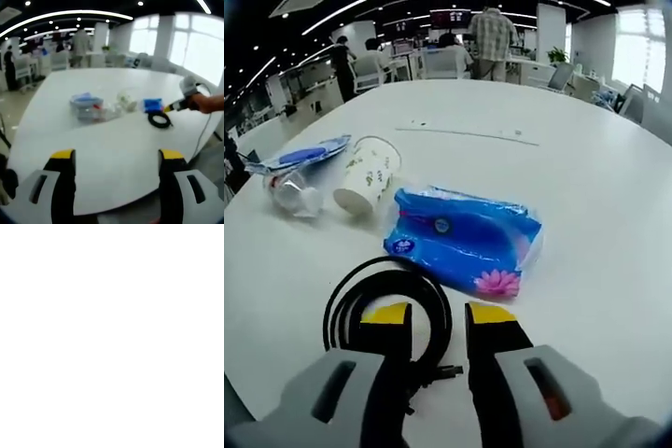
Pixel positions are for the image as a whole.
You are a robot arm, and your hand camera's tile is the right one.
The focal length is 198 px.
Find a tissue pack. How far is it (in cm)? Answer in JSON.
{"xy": [464, 241], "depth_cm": 17.5}
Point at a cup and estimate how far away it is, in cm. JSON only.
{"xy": [365, 175], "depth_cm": 20.6}
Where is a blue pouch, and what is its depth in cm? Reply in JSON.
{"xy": [302, 153], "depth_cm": 29.6}
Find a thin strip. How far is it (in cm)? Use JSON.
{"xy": [464, 133], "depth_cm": 35.0}
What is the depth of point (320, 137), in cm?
45.4
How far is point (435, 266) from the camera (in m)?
0.169
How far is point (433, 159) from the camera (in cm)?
29.7
